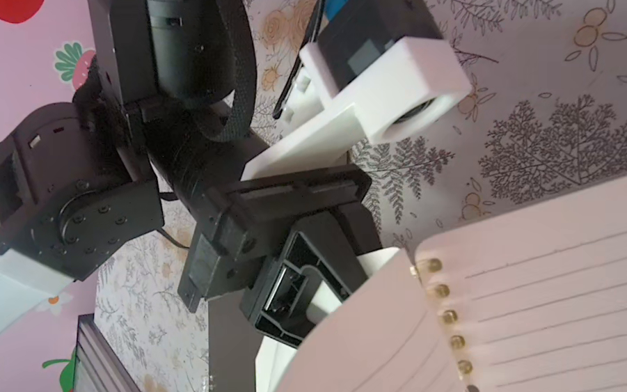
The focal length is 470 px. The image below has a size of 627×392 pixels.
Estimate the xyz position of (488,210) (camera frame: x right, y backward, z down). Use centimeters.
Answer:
(9.8, -30.1, 1.0)

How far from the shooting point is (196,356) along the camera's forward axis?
515 mm

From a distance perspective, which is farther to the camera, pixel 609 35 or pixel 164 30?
pixel 609 35

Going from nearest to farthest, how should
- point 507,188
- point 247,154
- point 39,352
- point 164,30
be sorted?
1. point 164,30
2. point 247,154
3. point 507,188
4. point 39,352

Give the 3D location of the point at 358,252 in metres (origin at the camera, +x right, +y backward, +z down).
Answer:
(0.017, -0.208, 0.023)

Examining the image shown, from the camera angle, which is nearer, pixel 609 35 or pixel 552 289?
pixel 552 289

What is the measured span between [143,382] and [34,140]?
19.44 inches

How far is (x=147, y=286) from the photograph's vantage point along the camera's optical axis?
601 millimetres

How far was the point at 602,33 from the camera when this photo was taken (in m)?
0.269

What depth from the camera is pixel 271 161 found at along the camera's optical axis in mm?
204

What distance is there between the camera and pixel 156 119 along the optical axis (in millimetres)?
240

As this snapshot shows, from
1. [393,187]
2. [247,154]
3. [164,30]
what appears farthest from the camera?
[393,187]

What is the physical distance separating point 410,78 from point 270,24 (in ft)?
0.949

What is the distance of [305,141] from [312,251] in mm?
42

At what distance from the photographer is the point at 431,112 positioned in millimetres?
195

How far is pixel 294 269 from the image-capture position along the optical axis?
202 mm

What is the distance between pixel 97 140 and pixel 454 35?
0.222 metres

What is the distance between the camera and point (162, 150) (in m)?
0.242

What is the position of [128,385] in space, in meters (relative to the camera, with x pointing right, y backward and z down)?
(-0.279, -0.642, 0.265)

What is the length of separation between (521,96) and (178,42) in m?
0.189

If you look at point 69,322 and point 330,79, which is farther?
point 69,322

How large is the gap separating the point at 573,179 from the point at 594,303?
0.328 feet

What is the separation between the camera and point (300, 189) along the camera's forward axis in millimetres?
209
